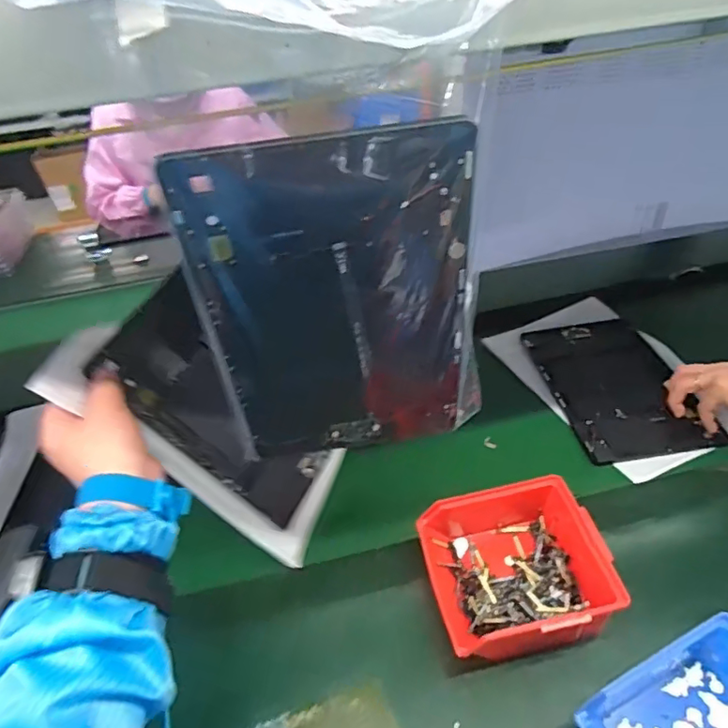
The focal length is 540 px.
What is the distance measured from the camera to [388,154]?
0.864 feet

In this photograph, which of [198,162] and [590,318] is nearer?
[198,162]

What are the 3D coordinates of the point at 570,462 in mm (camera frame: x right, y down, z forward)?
(225, 108, 584)

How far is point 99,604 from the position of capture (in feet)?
1.024

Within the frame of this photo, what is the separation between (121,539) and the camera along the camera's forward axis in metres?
0.340

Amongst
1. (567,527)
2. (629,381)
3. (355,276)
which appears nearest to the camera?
(355,276)

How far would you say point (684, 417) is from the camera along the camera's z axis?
0.617m

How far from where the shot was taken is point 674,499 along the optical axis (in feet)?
1.758

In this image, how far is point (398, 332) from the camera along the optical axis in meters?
0.344

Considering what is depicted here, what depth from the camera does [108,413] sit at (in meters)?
0.394

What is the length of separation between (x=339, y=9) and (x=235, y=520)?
41.7cm

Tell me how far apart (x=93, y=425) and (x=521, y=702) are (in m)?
0.383

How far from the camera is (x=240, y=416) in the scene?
378mm

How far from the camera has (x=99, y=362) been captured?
1.409 ft

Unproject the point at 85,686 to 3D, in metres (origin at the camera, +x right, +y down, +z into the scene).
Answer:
(-0.148, 0.172, 0.286)

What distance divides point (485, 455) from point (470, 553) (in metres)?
0.127

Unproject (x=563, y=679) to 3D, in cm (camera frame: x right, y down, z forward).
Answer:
(15.7, 24.9, 42.4)

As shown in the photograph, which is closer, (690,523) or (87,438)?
(87,438)

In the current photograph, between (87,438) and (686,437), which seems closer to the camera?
(87,438)

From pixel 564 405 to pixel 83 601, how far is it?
535 mm

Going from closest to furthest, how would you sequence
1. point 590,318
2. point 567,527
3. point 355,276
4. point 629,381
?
point 355,276 < point 567,527 < point 629,381 < point 590,318

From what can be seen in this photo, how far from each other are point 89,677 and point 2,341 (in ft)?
3.749

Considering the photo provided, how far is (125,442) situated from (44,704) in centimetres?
16.3
